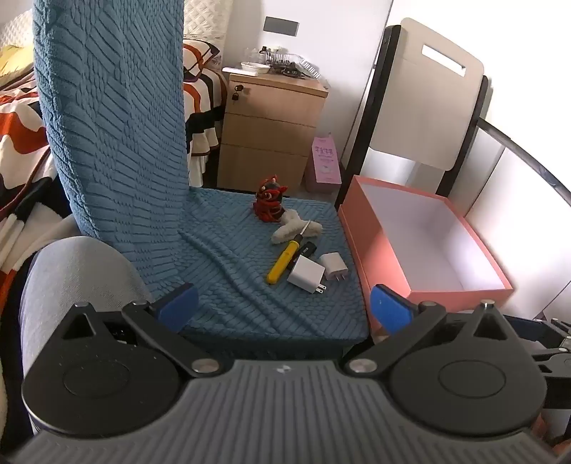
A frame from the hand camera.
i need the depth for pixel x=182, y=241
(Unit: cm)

roughly 49.4 centimeters

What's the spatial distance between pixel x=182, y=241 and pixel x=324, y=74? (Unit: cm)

roughly 129.2 centimeters

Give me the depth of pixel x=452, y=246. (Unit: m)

roughly 0.604 meters

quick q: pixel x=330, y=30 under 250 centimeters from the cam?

yes

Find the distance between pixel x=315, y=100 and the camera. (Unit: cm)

roughly 102.8 centimeters

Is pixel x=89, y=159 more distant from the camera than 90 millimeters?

yes

